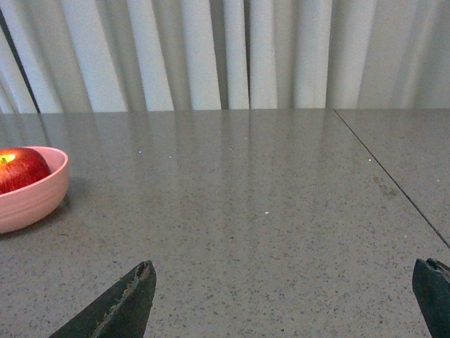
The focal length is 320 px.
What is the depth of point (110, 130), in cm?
61.0
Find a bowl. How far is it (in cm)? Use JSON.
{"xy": [18, 208], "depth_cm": 29.3}
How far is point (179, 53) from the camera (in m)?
0.684
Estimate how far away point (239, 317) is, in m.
0.231
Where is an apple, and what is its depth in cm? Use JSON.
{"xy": [19, 166], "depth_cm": 32.3}
